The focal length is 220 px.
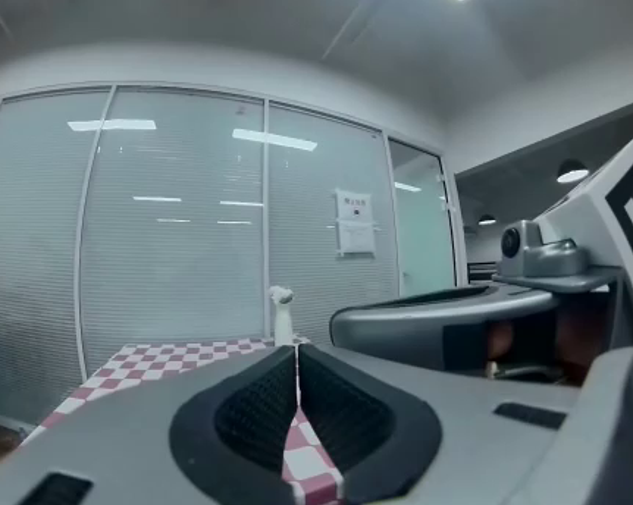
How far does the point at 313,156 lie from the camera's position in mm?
1517

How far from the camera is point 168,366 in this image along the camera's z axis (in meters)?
0.762

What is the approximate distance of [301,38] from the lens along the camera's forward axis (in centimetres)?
156.0

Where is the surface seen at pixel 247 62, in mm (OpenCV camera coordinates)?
(-513, -1504, 1327)

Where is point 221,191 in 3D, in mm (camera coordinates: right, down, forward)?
(-571, -364, 1217)

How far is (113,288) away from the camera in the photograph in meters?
0.913

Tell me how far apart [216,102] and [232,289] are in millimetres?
1275

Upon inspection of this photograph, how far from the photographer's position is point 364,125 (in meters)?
1.750

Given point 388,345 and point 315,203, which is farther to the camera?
point 315,203

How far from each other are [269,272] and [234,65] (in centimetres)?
159.4

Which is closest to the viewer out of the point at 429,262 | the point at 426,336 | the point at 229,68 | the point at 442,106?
the point at 426,336

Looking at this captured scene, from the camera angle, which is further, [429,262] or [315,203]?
[429,262]

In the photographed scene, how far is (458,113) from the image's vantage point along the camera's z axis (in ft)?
7.230

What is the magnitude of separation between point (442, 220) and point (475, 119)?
1290mm

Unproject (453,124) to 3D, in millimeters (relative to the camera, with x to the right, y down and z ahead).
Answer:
(1730, -1533, 2282)

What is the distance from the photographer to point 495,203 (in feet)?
17.130

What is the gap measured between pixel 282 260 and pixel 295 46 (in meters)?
1.945

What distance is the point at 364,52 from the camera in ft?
6.068

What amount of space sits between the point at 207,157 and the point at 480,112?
2.875 metres

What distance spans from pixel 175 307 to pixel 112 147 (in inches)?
41.46

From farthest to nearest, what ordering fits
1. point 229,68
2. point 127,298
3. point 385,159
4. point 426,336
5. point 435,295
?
point 385,159 > point 229,68 > point 127,298 > point 435,295 > point 426,336

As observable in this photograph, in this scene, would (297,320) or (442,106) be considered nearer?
(297,320)

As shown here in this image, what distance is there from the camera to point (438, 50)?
1.850 m
